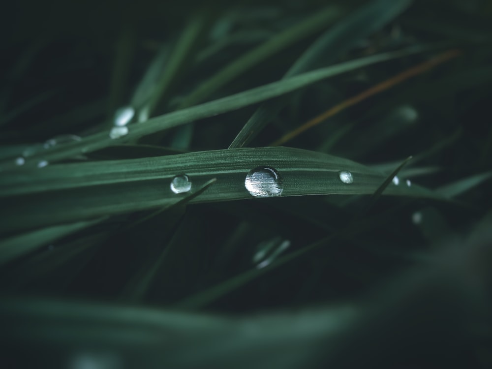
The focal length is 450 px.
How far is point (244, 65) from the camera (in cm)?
5.7
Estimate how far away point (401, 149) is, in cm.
6.0
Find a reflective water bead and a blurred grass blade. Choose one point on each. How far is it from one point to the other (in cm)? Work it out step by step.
Reflective water bead: pixel (263, 182), depth ~ 4.1 cm
Blurred grass blade: pixel (262, 53), depth ~ 5.8 cm
Gap in the image plane ~ 1.7 cm
Depth gap = 5.8 - 4.1 = 1.7 cm
Distance = sqrt(gap in the image plane**2 + depth gap**2) = sqrt(1.7**2 + 1.7**2) = 2.4 cm
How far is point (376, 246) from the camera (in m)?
0.05
